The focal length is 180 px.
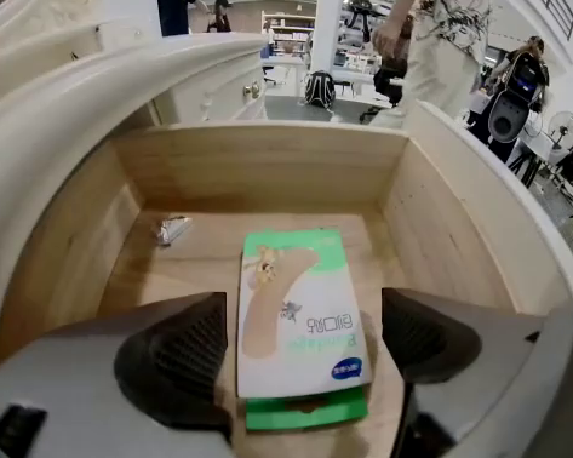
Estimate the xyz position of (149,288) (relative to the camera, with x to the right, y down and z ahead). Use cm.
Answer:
(-11.1, 5.2, 13.2)

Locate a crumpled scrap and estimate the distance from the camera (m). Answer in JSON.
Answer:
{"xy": [171, 230], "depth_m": 0.148}

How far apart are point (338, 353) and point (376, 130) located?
142 millimetres

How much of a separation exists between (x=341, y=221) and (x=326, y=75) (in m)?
2.290

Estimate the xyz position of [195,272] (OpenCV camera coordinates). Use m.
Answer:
(-0.069, 0.034, 0.134)

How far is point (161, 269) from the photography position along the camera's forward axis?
135mm

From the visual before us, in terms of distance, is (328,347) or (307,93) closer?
(328,347)

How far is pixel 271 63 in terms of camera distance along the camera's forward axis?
1.724 meters

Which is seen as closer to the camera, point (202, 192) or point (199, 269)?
point (199, 269)

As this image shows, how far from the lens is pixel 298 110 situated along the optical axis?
1.837 m

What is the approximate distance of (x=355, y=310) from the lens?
0.089m

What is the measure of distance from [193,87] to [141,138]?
0.072 meters

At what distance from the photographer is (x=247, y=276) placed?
0.101m

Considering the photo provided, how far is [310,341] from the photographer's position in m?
0.083

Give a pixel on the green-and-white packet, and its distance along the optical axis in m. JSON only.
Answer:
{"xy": [291, 288], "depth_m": 0.097}

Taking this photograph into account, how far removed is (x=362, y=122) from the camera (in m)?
1.716

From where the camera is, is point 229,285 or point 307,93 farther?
point 307,93

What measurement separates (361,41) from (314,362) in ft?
9.365

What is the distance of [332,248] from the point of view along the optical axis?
0.125 metres
